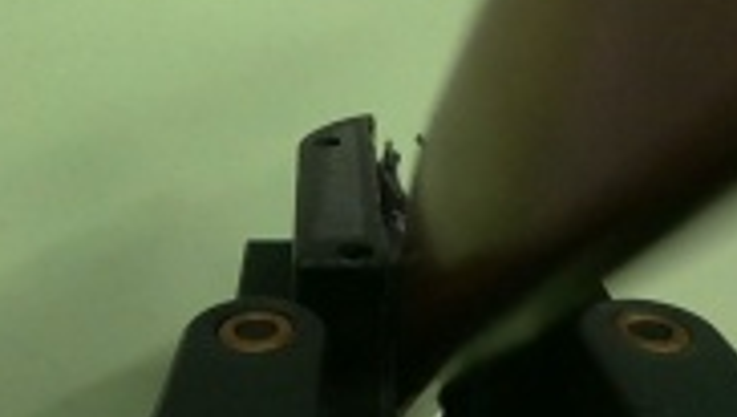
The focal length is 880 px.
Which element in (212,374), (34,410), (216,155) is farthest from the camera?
(216,155)

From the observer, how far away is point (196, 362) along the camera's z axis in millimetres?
71

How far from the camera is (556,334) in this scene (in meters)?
0.081

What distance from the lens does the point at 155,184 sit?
0.611 ft

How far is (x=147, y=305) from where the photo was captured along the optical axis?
0.580 ft

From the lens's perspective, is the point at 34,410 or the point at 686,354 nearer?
the point at 686,354

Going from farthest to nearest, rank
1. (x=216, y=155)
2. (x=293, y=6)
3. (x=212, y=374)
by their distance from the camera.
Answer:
1. (x=293, y=6)
2. (x=216, y=155)
3. (x=212, y=374)

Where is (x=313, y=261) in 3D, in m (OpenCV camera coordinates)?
(-0.005, 0.005, 0.085)

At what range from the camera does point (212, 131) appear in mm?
195

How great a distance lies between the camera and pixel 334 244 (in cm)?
8.7

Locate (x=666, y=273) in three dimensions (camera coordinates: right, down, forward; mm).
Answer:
(71, 15, 217)

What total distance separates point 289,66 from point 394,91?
0.026m

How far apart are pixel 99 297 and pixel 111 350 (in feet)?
0.036

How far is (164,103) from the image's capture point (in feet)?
0.635

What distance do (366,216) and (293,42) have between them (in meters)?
0.125

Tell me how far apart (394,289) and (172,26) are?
5.24 inches

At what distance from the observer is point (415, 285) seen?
85 mm

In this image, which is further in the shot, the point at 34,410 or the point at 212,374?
the point at 34,410

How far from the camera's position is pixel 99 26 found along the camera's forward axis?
19.5cm

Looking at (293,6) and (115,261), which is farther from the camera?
(293,6)

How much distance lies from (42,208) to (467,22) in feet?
0.378

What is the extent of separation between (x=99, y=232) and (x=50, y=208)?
0.036ft

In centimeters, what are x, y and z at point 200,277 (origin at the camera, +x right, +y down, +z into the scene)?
(-3.5, 1.4, 18.2)
